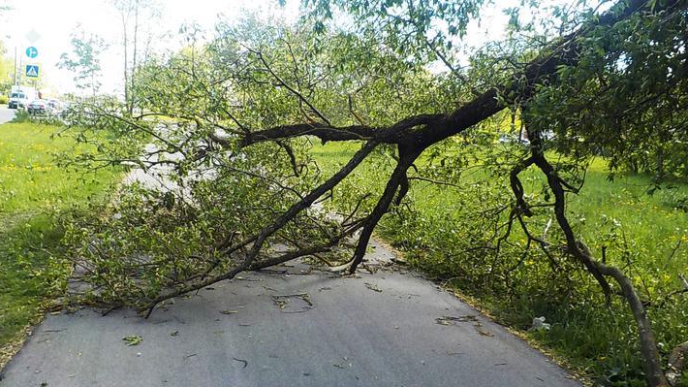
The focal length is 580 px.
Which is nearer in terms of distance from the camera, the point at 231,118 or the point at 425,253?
the point at 231,118

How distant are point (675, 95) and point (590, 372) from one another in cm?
225

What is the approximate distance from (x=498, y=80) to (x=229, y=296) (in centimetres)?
351

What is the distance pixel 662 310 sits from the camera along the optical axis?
5534 millimetres

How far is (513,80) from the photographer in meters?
4.85

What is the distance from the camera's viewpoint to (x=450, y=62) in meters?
6.35

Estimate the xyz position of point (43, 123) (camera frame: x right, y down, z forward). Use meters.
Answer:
(-4.05, -0.94, 7.90)

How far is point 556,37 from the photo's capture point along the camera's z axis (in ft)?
16.5

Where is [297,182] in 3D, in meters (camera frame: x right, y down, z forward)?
(-0.58, -0.13, 7.26)

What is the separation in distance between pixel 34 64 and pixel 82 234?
22445mm

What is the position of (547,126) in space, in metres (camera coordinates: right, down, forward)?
(1.46, -0.48, 4.09)

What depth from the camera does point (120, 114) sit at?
6.53 m

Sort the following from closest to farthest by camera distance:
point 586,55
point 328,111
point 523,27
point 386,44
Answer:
point 586,55 → point 523,27 → point 386,44 → point 328,111

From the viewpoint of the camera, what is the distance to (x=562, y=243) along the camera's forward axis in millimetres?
6554

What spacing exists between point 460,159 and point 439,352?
9.36 feet

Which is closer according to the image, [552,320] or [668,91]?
[668,91]

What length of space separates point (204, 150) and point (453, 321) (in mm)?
3130

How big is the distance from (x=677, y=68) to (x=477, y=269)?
4.05 metres

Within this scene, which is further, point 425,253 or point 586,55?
point 425,253

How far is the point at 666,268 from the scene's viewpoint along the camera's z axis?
7.56 meters

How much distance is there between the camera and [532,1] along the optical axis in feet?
15.2

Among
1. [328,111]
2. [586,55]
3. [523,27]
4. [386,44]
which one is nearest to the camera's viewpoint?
[586,55]

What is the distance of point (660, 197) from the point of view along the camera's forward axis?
13.0m
